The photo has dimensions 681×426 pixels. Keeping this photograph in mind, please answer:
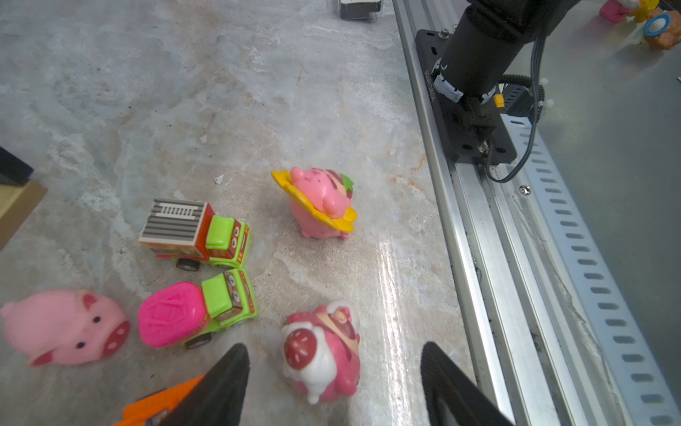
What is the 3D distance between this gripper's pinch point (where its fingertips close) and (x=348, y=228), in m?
0.065

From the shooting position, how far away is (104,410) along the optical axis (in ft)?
0.401

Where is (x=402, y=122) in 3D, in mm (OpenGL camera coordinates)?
(70, 93, -246)

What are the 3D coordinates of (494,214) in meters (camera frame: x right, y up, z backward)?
(0.142, 0.003, -0.211)

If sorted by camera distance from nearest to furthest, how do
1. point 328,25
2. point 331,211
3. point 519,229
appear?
point 331,211
point 519,229
point 328,25

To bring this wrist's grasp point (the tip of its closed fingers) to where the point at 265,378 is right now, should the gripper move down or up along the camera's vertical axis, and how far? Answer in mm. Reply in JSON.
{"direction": "down", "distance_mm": 35}

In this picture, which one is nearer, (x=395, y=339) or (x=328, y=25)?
(x=395, y=339)

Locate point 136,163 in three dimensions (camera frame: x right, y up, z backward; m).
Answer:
(-0.155, 0.040, -0.186)

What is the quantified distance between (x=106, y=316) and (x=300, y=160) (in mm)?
155

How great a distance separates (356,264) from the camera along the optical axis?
0.174 metres

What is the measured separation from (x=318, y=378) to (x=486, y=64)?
0.276 meters

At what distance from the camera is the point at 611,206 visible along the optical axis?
22.9 centimetres

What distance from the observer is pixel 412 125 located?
9.69 inches

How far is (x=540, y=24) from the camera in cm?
18.3

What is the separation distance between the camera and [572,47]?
35.9 cm

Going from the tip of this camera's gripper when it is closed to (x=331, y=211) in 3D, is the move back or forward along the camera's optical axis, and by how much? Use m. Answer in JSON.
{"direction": "forward", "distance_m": 0.040}

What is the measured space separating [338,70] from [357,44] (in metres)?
0.057

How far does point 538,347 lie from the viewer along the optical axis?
0.167 meters

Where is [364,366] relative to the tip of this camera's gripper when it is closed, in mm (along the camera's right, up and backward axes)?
(19, -34, -52)

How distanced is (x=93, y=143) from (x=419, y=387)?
0.290 metres

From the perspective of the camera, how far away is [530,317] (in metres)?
0.175

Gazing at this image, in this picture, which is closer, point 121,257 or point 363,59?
point 121,257

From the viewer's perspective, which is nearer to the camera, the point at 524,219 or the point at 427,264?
the point at 427,264

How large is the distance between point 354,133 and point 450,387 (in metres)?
0.202

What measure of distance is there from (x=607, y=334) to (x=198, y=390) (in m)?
0.262

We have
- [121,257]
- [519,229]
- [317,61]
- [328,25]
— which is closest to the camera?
[121,257]

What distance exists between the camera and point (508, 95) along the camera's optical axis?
29.3 centimetres
